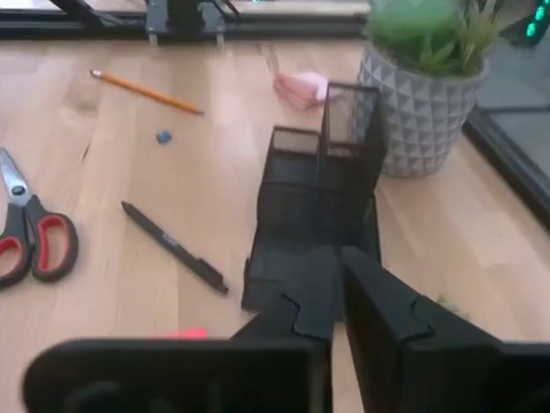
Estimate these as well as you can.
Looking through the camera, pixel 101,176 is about 40.0 centimetres away.
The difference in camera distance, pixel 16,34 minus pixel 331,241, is 23.9 centimetres.
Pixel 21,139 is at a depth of 43.2 centimetres.
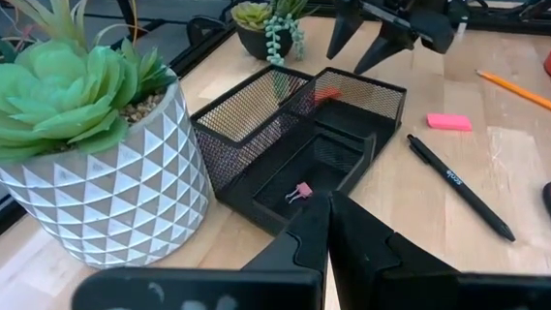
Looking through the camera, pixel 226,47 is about 56.4 centimetres away.
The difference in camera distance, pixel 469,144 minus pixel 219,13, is -267.3 centimetres.
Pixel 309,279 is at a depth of 3.5 centimetres.
